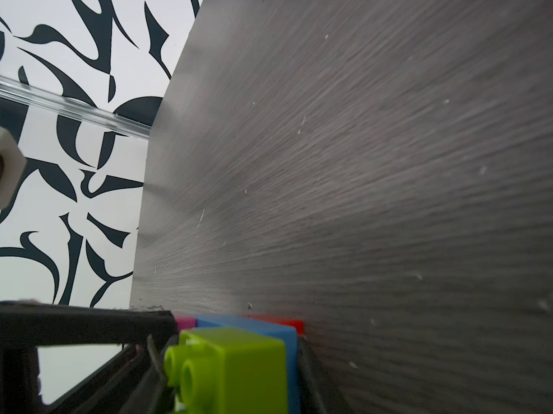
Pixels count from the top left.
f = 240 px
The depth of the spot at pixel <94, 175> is 0.602 m.
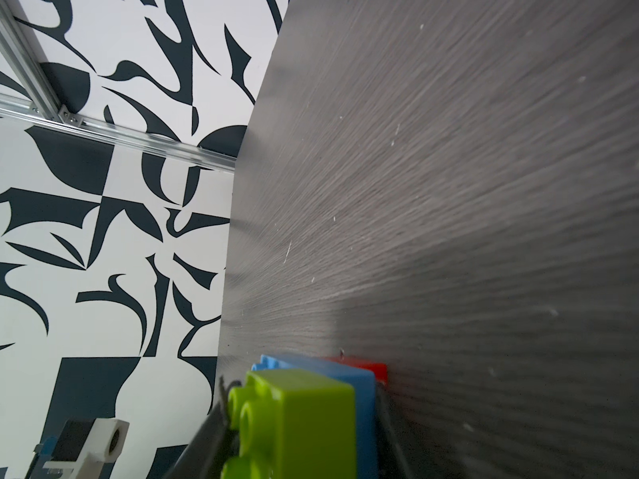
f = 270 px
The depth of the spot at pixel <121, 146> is 0.663 m.
